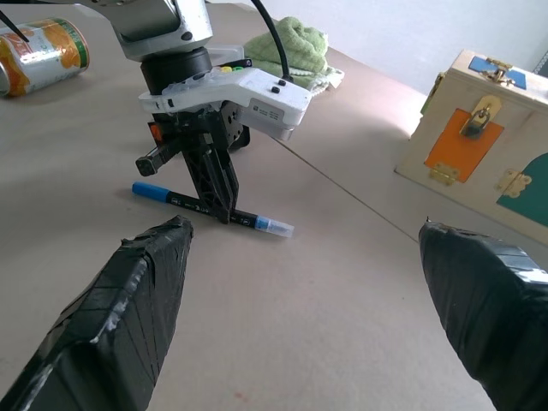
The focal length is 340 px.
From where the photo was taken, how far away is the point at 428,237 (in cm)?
9.4

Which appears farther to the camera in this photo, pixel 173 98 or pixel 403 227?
pixel 403 227

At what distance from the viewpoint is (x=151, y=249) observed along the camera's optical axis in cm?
7.3

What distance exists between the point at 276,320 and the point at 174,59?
181 millimetres

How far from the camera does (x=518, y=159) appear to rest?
0.314m

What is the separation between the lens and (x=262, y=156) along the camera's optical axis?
0.351 m

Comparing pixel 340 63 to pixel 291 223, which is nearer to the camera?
pixel 291 223

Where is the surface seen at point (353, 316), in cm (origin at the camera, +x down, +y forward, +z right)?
(7.6, 23.2, 5.8)

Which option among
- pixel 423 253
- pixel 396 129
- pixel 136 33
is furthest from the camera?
pixel 396 129

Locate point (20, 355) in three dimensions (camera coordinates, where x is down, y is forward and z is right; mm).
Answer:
(79, 175, -131)

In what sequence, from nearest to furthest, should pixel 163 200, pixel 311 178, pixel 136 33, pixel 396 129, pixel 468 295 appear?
pixel 468 295 → pixel 136 33 → pixel 163 200 → pixel 311 178 → pixel 396 129

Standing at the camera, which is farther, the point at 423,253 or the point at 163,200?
the point at 163,200

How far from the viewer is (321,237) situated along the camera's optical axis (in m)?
0.282

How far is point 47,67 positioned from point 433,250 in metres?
0.395

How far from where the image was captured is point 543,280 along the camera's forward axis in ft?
0.201

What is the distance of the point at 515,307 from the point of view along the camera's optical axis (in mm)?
61

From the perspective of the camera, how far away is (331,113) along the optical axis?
18.24 inches

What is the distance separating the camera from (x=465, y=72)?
0.308 metres

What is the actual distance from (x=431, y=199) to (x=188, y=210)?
251 mm

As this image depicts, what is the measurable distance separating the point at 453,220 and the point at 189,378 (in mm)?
289

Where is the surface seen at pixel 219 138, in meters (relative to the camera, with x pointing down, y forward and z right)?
(-0.047, 0.233, -0.034)

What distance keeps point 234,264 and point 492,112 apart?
0.893ft

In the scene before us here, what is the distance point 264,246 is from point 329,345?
8.6 centimetres
